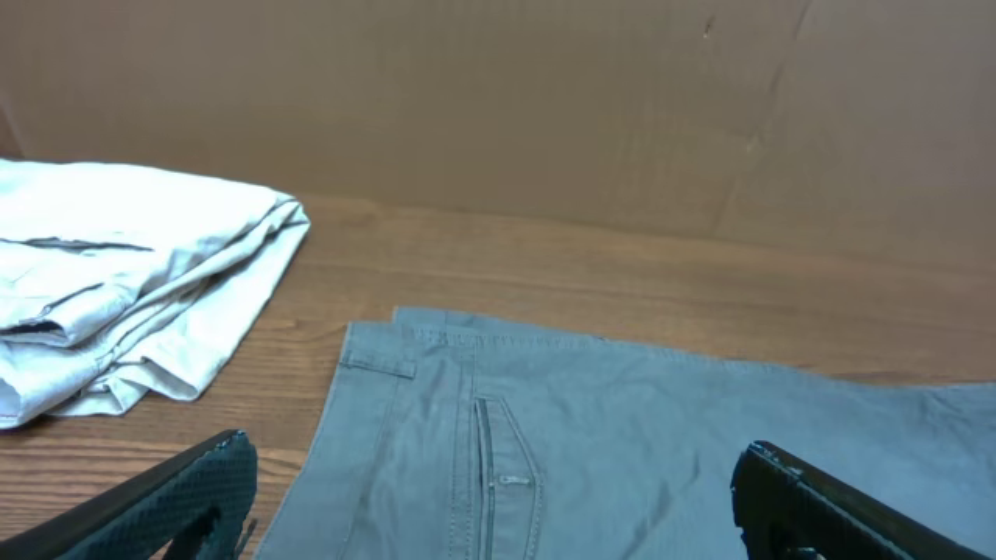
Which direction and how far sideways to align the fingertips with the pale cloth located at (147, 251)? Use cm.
For the pale cloth located at (147, 251): 24.7 cm left.

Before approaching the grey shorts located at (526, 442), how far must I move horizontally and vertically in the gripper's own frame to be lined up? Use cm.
The alignment correction needed for the grey shorts located at (526, 442) in the end effector's frame is 1.6 cm right and 15.6 cm down.

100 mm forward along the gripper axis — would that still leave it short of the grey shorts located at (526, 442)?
Yep

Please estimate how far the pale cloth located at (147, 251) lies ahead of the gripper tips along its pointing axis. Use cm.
25.2 cm ahead.

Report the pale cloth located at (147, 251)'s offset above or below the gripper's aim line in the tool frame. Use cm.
In the gripper's frame, the vertical correction needed to align with the pale cloth located at (147, 251) is 6.3 cm down.

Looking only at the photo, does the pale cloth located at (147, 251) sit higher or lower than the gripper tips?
The pale cloth located at (147, 251) is higher in the photo.

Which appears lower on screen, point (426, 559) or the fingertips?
In the frame, point (426, 559) appears lower than the fingertips.

